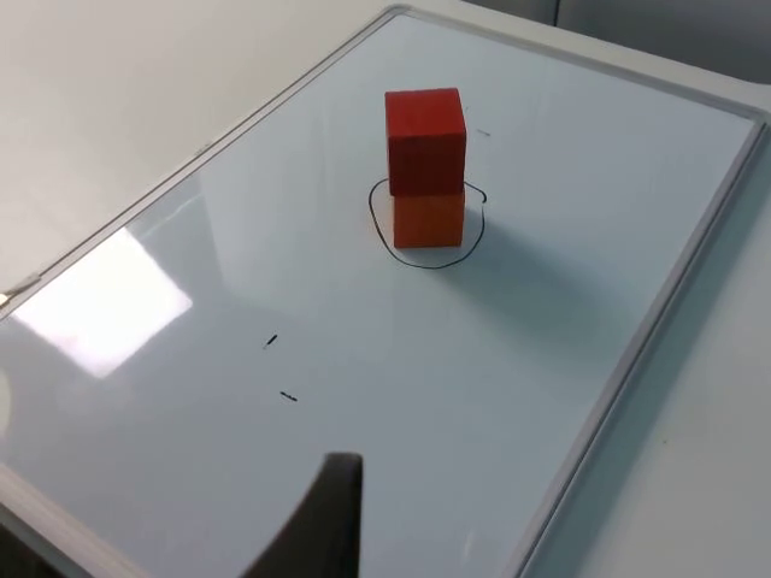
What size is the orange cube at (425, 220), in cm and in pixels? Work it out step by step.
True size: about 4.8 cm
Opposite edges: (394, 221), (463, 219)
Apparent size = sqrt((463 - 394)^2 + (221 - 219)^2) = 69 px
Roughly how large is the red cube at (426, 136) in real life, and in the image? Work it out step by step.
True size: about 6.8 cm
Opposite edges: (424, 90), (429, 194)
Apparent size = sqrt((429 - 424)^2 + (194 - 90)^2) = 104 px
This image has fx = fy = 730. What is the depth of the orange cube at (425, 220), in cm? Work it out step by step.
Distance from the camera = focal length * true size / apparent size = 730 * 4.8 / 69 = 50.8 cm
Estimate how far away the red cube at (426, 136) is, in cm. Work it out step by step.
Distance from the camera = focal length * true size / apparent size = 730 * 6.8 / 104 = 47.7 cm
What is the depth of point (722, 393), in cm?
45.2
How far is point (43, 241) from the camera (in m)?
0.56
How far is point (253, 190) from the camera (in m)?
0.59
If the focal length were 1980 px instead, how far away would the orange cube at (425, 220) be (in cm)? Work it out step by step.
Distance from the camera = focal length * true size / apparent size = 1980 * 4.8 / 69 = 137.7 cm
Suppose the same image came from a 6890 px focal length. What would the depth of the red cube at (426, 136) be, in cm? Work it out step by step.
Distance from the camera = focal length * true size / apparent size = 6890 * 6.8 / 104 = 450.5 cm
